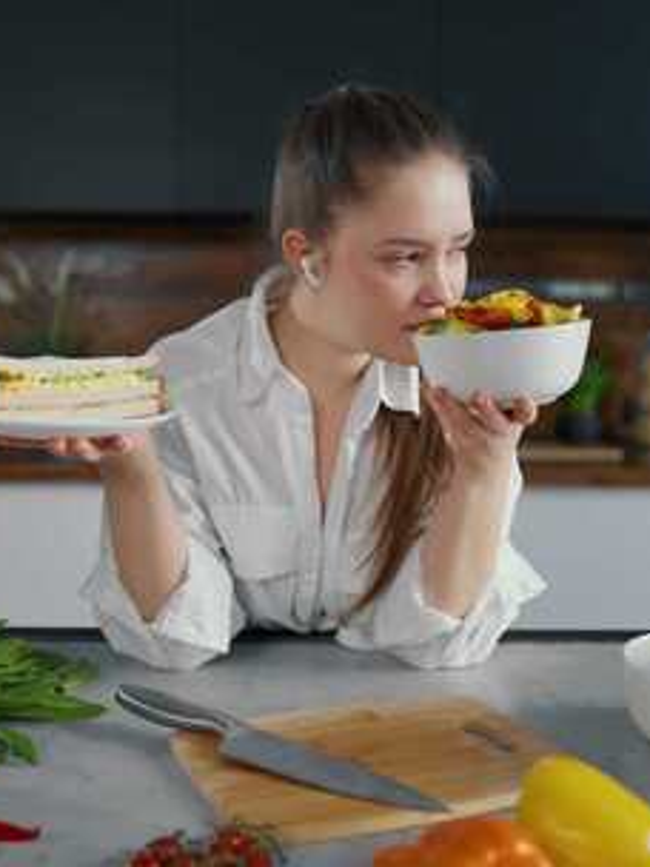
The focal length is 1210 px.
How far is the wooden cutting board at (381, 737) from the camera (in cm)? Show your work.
Opposite edges: (199, 793), (548, 742)
Physical size across the line of sight ≈ 30.1 cm
Size in pixels = √((548 - 199)² + (793 - 742)²) = 353 px
Distance = focal length · physical size / size in pixels = 1210 · 30.1 / 353 = 103.2 cm
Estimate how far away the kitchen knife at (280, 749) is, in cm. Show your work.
Opposite edges: (114, 691), (443, 812)
Physical size across the line of sight ≈ 28.9 cm
Size in pixels = √((443 - 114)² + (812 - 691)²) = 351 px
Distance = focal length · physical size / size in pixels = 1210 · 28.9 / 351 = 99.6 cm
